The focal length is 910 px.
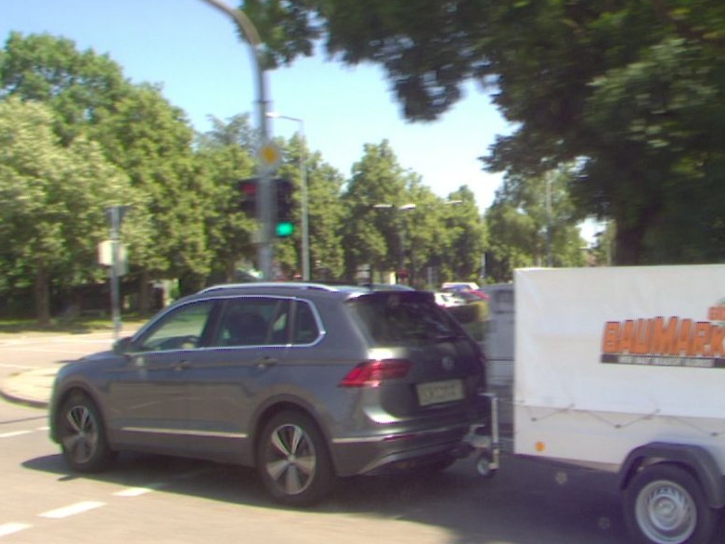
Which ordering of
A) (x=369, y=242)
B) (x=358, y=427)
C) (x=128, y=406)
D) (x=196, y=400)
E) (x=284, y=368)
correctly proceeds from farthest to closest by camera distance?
1. (x=369, y=242)
2. (x=128, y=406)
3. (x=196, y=400)
4. (x=284, y=368)
5. (x=358, y=427)

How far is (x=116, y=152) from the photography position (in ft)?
195

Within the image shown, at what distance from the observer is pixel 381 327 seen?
661 centimetres

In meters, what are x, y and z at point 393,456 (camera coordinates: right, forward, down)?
(0.23, 6.38, 1.24)

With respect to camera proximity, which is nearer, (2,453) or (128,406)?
(128,406)

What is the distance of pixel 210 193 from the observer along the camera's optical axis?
2509 inches

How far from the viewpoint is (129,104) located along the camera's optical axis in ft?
203

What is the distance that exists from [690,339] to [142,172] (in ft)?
179

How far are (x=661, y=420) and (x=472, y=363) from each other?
182cm

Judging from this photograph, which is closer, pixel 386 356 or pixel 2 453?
pixel 386 356

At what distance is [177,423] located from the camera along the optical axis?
7673 mm

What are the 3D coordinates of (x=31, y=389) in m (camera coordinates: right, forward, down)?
(-5.63, 16.55, 1.97)

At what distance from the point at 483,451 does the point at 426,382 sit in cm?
76

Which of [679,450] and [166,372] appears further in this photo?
[166,372]

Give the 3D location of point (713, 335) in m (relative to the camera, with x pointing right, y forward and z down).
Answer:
(2.04, 5.07, 0.35)

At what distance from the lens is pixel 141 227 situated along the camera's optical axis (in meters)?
52.1

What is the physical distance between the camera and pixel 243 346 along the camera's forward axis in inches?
292

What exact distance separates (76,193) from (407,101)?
3893cm

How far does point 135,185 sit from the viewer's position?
57958 mm

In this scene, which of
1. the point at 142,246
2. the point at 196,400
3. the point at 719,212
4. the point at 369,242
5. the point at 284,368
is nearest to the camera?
the point at 284,368

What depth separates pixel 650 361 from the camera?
5.36 metres

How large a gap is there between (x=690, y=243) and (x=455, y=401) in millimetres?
6675

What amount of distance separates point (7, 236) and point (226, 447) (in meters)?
45.0
